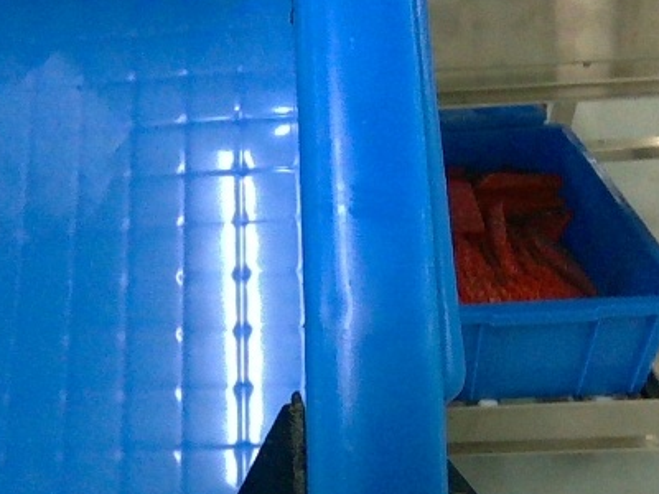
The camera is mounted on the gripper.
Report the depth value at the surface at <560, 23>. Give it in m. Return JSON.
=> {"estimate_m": 0.492}
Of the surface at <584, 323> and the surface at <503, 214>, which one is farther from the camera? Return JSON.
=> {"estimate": "surface at <503, 214>"}
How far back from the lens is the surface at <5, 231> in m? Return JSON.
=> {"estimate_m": 0.244}
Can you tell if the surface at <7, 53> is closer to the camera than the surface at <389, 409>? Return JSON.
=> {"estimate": false}
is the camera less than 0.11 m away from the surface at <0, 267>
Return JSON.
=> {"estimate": false}
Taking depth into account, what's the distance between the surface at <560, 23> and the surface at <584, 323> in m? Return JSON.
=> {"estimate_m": 0.445}
